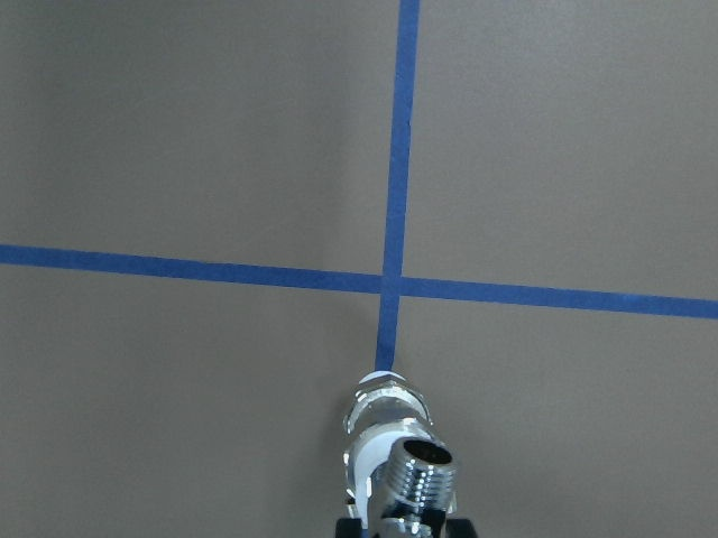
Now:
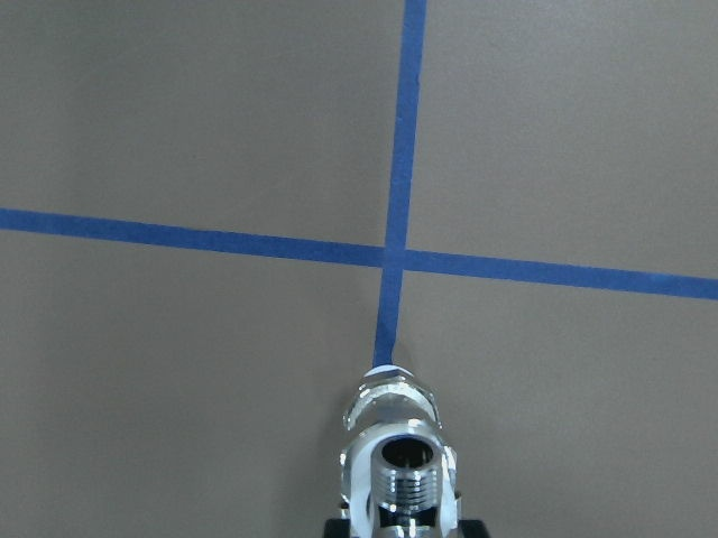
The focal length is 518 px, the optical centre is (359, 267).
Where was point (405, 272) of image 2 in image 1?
[402, 298]
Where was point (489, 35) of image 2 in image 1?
[474, 81]
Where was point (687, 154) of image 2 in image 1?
[653, 186]
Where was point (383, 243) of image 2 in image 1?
[380, 272]
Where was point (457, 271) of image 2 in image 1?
[448, 296]
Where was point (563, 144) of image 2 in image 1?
[542, 179]
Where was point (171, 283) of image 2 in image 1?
[186, 312]
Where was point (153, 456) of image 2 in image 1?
[172, 471]
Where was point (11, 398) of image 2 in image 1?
[39, 421]
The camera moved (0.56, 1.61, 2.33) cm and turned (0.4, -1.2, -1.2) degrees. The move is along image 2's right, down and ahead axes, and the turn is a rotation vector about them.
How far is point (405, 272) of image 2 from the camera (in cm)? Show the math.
Match in image 1: (402, 298)
Lens distortion: small
Without the rotation = (402, 298) rotated by (-0.4, 1.2, 1.2) degrees = (412, 303)
Shift in y = 303 − 272 = 31 px
Pixels from centre = 303 − 267 = 36 px
Depth = (focal length × move down − pixels from centre × move ahead) / shift = (518 × 1.61 − 36 × 2.33) / 31 = (833.98 − 83.88) / 31 = 750.1 / 31 = 24.2 cm
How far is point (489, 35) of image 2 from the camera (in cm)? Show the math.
Match in image 1: (474, 81)
Lens distortion: small
Without the rotation = (474, 81) rotated by (-0.4, 1.2, 1.2) degrees = (489, 87)
Shift in y = 87 − 35 = 52 px
Pixels from centre = 87 − 267 = -180 px
Depth = (focal length × move down − pixels from centre × move ahead) / shift = (518 × 1.61 − (-180) × 2.33) / 52 = (833.98 − (-419.4)) / 52 = 1253.38 / 52 = 24.1 cm
